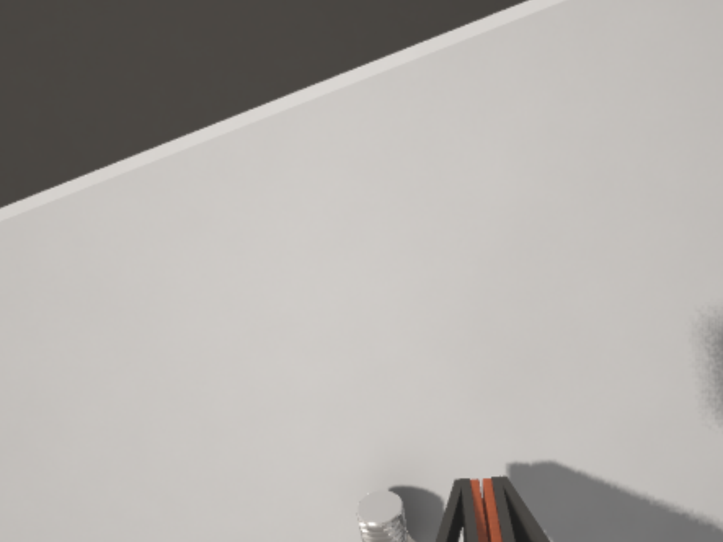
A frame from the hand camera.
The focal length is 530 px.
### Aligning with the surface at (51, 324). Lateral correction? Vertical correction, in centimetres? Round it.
Left: 9 cm and up: 4 cm

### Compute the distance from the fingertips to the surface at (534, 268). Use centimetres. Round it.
5 cm

